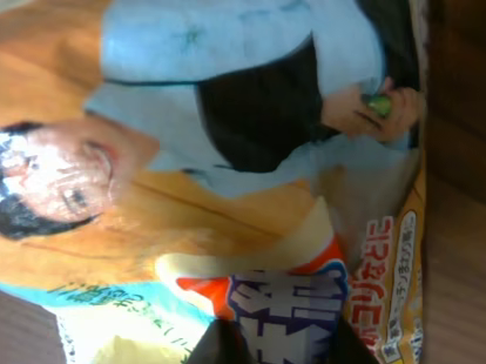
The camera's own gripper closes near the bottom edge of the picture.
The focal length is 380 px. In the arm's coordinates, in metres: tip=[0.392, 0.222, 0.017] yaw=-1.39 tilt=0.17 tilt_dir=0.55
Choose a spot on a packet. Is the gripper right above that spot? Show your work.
Packet: at (161, 153)
Going straight down, the gripper lands at: (268, 349)
Error right in the picture: about -0.015 m
Error up in the picture: about 0.052 m
Picture right, in the arm's axes = (cos(yaw), sin(yaw)) = (cos(-1.39), sin(-1.39)) = (0.180, -0.984)
Picture up, in the arm's axes = (-sin(yaw), cos(yaw)) = (0.984, 0.180)
Move = error right * picture right + error up * picture up = -0.015 * (0.180, -0.984) + 0.052 * (0.984, 0.180) = (0.048, 0.024) m
Goal = tip + move = (0.392, 0.222) + (0.048, 0.024) = (0.440, 0.246) m
Length of the move = sqrt(0.048^2 + 0.024^2) = 0.054 m
Lined up (within 0.02 m)? 0.054 >= 0.02, so no
